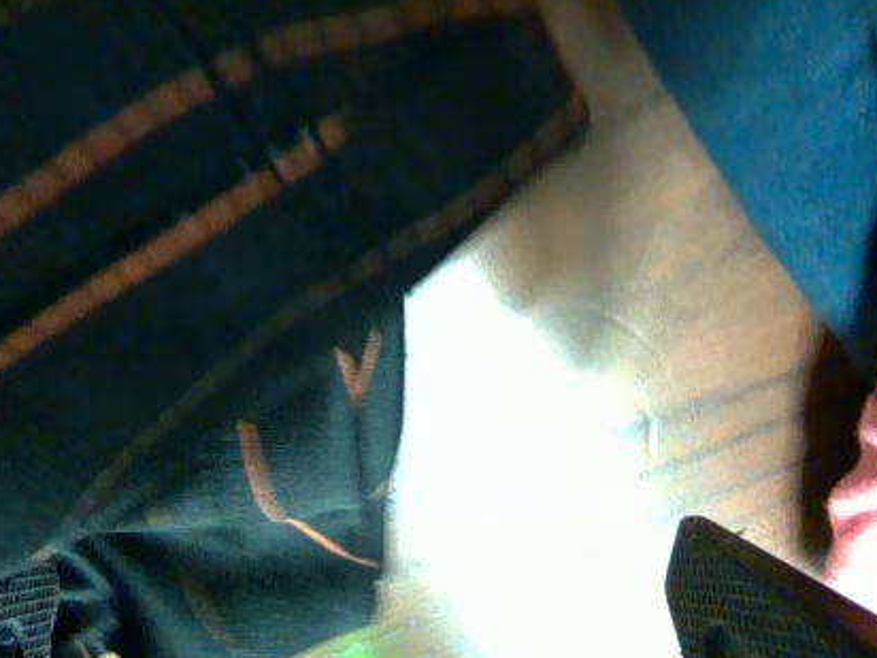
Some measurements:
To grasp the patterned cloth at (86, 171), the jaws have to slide left.
